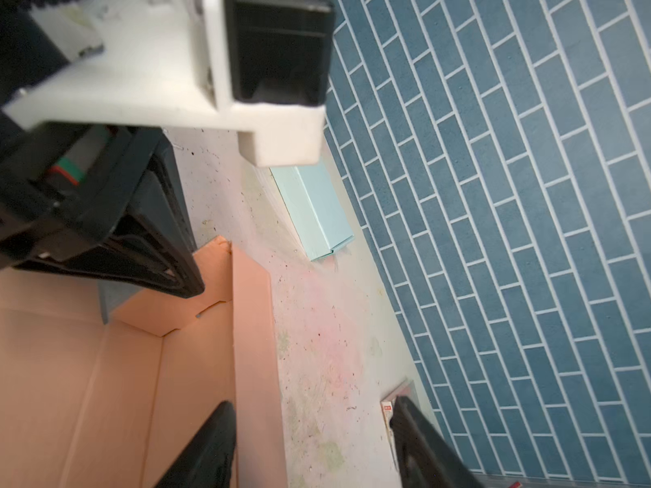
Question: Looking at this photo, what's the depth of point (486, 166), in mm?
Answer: Maybe 567 millimetres.

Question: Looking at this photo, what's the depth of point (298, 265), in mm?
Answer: Maybe 401 millimetres.

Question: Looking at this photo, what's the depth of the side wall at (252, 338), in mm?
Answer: Maybe 131 millimetres.

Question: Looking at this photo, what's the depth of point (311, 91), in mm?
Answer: Maybe 86 millimetres.

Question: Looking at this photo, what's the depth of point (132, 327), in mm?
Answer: Maybe 181 millimetres.

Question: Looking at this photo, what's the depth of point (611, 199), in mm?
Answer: Maybe 499 millimetres.

